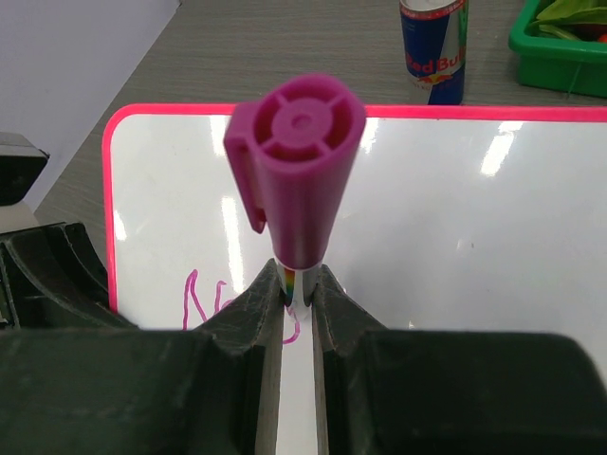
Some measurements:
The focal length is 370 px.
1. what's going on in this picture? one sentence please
a dark gripper is holding a marker with a magenta cap over a pink-edged whiteboard that has some pink scribbles on it, with a can and a green basket behind it.
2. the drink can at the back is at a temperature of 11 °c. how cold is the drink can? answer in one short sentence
the drink can is at 11 °c.
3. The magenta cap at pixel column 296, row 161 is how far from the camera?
0.052 meters.
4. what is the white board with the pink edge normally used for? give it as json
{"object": "whiteboard", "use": "writing and drawing with erasable markers"}
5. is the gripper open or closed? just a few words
closed on an object
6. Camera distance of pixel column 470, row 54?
0.411 meters.
